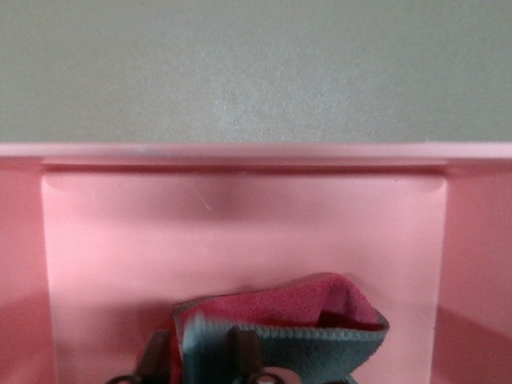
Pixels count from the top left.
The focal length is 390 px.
How far is it, along the gripper's heading, from the fingertips to the magenta cloth seen at (308,313)? No need to be exact. Use a full sentence. -> Along the tool axis, the magenta cloth seen at (308,313) sits beyond the tool tip by 2 cm.
Shift needed to aim at the magenta cloth seen at (308,313), excluding any forward motion? No need to be exact. Use a full sentence. -> The alignment correction needed for the magenta cloth seen at (308,313) in the end effector's frame is 5 cm to the right and 1 cm up.
